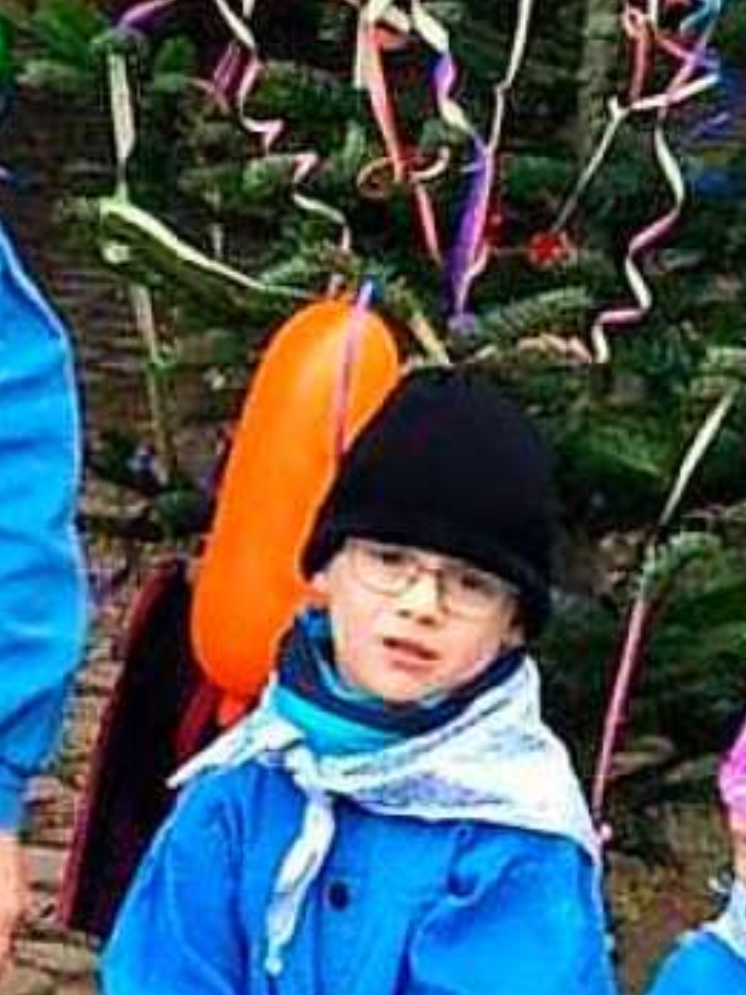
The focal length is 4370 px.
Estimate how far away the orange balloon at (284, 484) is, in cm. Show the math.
Opposite edges: (366, 304), (204, 684)
Physical size ≈ 34.0 cm
Size in pixels = √((366 − 204)² + (684 − 304)²) = 413 px
Distance from the camera = focal length × physical size ÷ size in pixels = 4370 × 34.0 ÷ 413 = 359.8 cm
